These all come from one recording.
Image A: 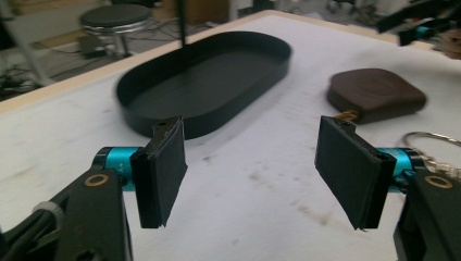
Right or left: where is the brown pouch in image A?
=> right
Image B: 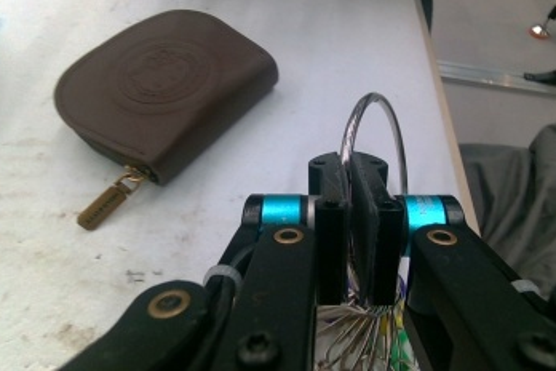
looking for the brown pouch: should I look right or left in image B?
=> left
